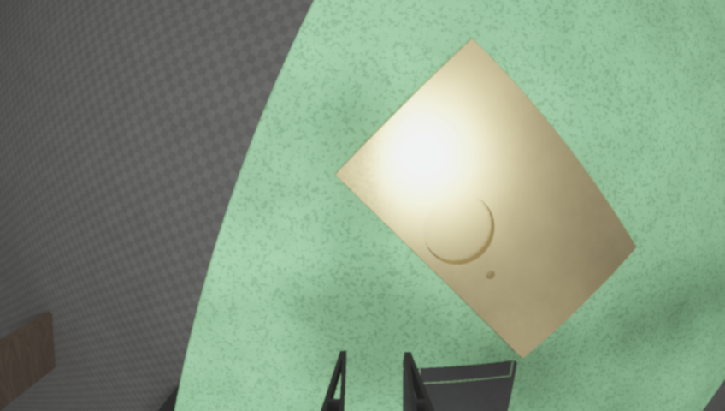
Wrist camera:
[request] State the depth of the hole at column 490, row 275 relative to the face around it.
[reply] 0.005 metres
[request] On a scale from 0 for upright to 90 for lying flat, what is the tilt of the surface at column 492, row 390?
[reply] 90 degrees
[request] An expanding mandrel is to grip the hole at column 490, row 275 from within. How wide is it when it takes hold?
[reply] 0.006 metres
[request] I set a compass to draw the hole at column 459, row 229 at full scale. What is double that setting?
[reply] 0.044 metres
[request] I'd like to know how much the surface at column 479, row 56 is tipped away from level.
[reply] 0 degrees
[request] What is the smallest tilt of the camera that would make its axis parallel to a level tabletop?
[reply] 79 degrees
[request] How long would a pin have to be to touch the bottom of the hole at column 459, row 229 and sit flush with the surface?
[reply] 0.007 metres
